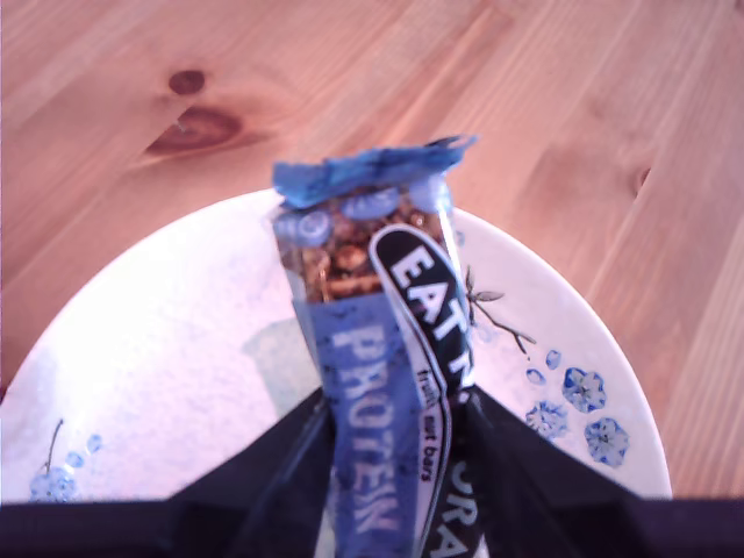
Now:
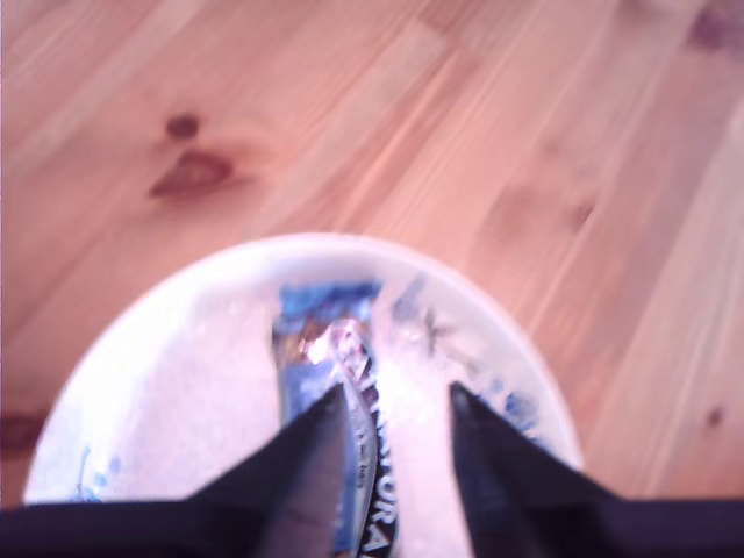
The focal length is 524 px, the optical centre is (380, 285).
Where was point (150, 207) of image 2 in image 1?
[150, 164]
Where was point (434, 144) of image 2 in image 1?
[466, 102]
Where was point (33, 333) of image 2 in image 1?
[9, 297]
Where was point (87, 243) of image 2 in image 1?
[77, 200]
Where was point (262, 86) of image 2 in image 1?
[276, 41]
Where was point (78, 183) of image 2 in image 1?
[71, 137]
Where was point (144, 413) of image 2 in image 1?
[132, 385]
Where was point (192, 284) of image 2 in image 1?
[191, 229]
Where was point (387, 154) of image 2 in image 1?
[414, 111]
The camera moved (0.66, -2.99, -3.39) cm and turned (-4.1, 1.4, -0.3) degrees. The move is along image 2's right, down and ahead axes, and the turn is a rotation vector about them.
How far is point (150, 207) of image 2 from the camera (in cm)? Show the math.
Same point in image 1: (150, 164)
Lens distortion: small
Without the rotation = (150, 164) rotated by (4.1, -1.4, 0.3) degrees = (131, 121)
Parallax in y = 121 - 207 = -86 px
Pixels from centre = 121 - 285 = -164 px
Depth = (focal length * move down - pixels from centre * move ahead) / parallax = (524 * (-2.99) - (-164) * (-3.39)) / (-86) = (-1566.76 - 555.96) / (-86) = -2122.72 / (-86) = 24.7 cm
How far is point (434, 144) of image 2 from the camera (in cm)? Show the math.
Same point in image 1: (466, 102)
Lens distortion: small
Without the rotation = (466, 102) rotated by (4.1, -1.4, 0.3) degrees = (456, 60)
Parallax in y = 60 - 144 = -84 px
Pixels from centre = 60 - 285 = -225 px
Depth = (focal length * move down - pixels from centre * move ahead) / parallax = (524 * (-2.99) - (-225) * (-3.39)) / (-84) = (-1566.76 - 762.75) / (-84) = -2329.51 / (-84) = 27.7 cm
